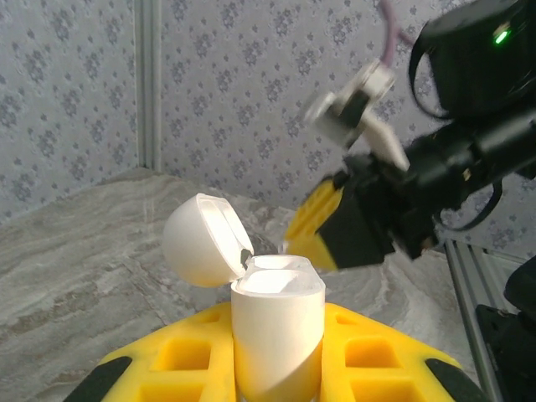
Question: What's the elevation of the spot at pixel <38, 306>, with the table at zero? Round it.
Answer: roughly 0 inches

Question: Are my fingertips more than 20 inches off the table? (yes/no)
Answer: no

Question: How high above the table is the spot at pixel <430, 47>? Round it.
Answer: roughly 13 inches

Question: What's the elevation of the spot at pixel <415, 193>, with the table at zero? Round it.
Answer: roughly 9 inches

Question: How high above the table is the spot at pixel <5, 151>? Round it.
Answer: roughly 4 inches

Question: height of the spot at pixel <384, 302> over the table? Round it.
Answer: roughly 0 inches

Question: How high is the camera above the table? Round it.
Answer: roughly 12 inches

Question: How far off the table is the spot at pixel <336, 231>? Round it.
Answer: roughly 8 inches

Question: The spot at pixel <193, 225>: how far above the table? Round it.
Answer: roughly 11 inches

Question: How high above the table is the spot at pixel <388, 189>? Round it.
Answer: roughly 9 inches

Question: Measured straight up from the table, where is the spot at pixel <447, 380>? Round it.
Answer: roughly 11 inches

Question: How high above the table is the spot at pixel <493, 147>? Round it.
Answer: roughly 11 inches

